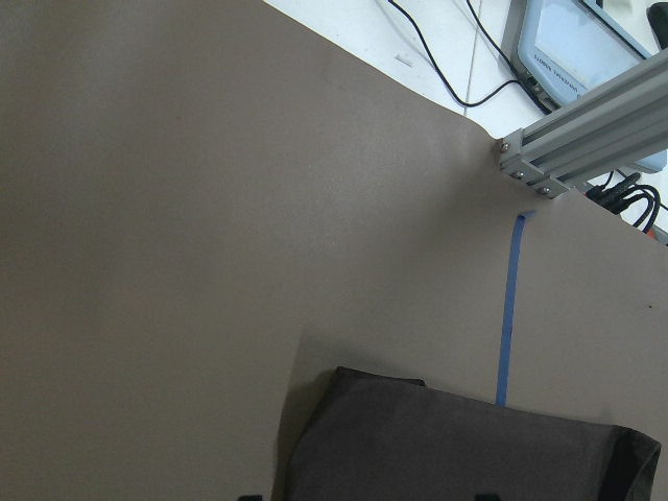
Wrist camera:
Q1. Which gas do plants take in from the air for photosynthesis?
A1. Carbon dioxide

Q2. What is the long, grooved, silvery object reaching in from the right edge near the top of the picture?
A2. It is a metal post.

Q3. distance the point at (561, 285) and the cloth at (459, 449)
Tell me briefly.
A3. About 179mm.

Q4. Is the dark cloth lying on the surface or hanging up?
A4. Lying on the surface

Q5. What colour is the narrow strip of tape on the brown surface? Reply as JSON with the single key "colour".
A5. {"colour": "blue"}

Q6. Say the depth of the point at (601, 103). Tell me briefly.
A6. I'd say 341mm.

